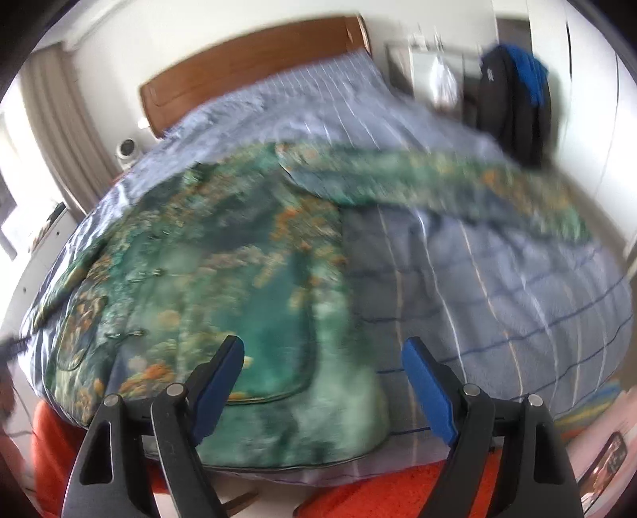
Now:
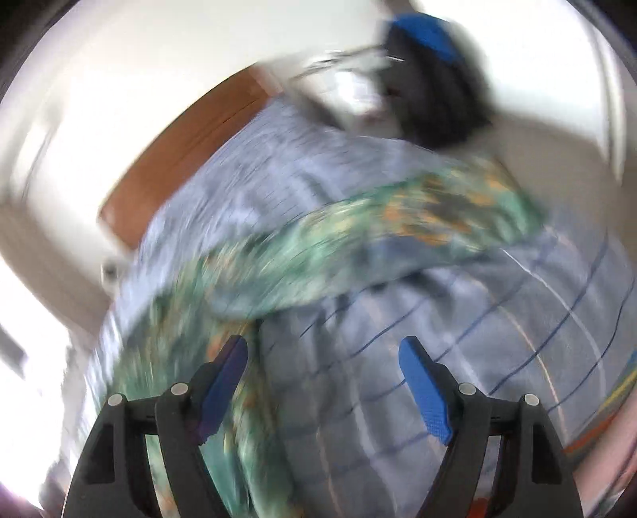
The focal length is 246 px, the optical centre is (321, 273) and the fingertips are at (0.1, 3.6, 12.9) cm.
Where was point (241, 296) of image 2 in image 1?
[331, 181]
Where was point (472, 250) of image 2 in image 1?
[543, 231]
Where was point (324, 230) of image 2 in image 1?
[427, 164]
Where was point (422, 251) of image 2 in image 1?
[512, 211]
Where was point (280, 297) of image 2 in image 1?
[381, 192]
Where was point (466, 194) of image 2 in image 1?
[543, 195]
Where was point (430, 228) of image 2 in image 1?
[518, 200]
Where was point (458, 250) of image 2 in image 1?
[534, 225]
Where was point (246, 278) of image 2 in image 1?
[337, 169]
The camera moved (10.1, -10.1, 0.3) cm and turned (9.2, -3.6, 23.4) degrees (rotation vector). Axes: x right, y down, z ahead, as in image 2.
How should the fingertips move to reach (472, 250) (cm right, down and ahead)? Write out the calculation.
Same point in image 1: (543, 231)
Lens distortion: too large to triangulate
Depth ≈ 19.5 cm
Right of the camera ≈ 13.9 cm
Down from the camera ≈ -2.2 cm
From the fingertips = (right, down, depth) - fingertips = (13.9, -2.2, 19.5) - (0.1, 3.6, 12.9) = (13.8, -5.8, 6.6) cm
Would closing now pinch that exact spot? no
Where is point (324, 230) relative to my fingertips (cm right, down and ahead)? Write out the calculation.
Same point in image 1: (427, 164)
Lens distortion: too large to triangulate
Depth ≈ 31.0 cm
Right of the camera = (x - centre x) × depth / focal length = (324 - 321) × 31.0 / 246 = 0.4 cm
Down from the camera = (y - centre y) × depth / focal length = (230 - 273) × 31.0 / 246 = -5.4 cm
From the fingertips = (right, down, depth) - fingertips = (0.4, -5.4, 31.0) - (0.1, 3.6, 12.9) = (0.3, -9.0, 18.1) cm
Would closing now pinch that exact spot? no
